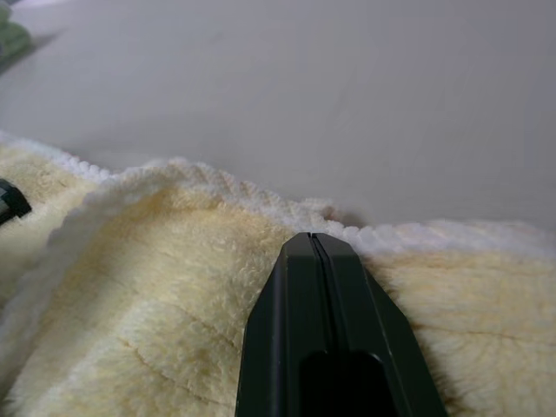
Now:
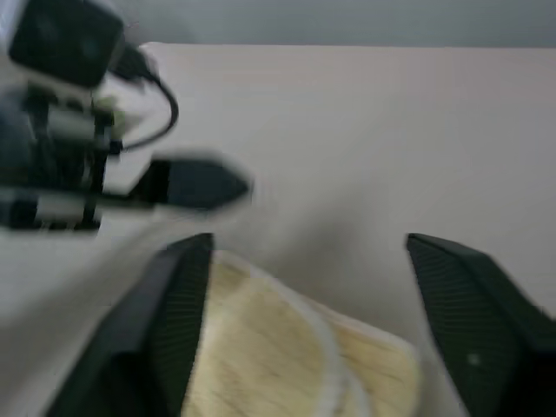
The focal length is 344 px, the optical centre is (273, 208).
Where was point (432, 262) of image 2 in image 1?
on the gripper
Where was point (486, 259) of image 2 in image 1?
on the gripper
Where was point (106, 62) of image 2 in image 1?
out of view
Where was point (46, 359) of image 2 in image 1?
out of view
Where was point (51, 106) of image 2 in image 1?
out of view
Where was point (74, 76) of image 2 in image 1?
out of view
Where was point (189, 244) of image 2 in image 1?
on the gripper
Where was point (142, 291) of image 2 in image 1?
on the gripper
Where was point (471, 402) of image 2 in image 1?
on the gripper
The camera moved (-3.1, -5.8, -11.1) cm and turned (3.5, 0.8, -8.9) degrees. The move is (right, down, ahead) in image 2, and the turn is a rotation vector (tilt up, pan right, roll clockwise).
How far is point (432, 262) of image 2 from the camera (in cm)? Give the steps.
Same point in image 1: it moves with the camera, so can't triangulate
Depth ≈ 8.8 cm
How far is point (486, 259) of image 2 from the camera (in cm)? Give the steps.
Same point in image 1: it moves with the camera, so can't triangulate
Depth ≈ 7.5 cm
